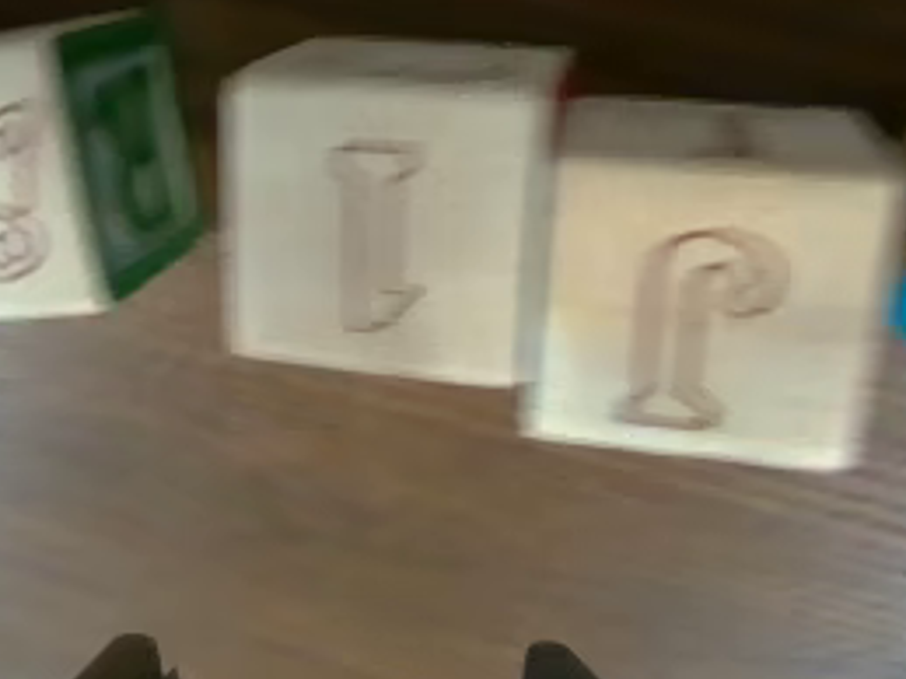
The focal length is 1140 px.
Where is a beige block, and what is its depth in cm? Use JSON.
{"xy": [386, 131], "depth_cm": 10.8}
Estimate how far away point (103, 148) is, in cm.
12.0
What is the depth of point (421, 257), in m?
0.111
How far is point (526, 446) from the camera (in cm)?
14.7
